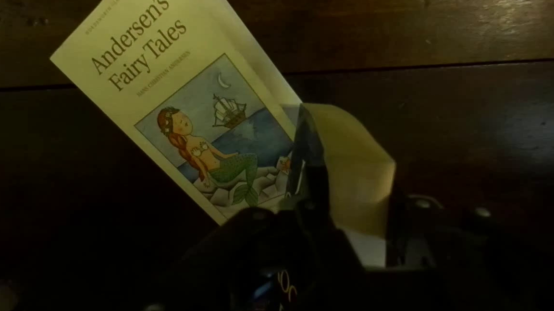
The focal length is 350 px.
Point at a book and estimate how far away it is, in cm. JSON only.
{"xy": [163, 57], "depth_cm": 25.3}
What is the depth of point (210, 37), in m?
0.244
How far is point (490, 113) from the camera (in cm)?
27.2
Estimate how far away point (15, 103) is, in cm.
30.8
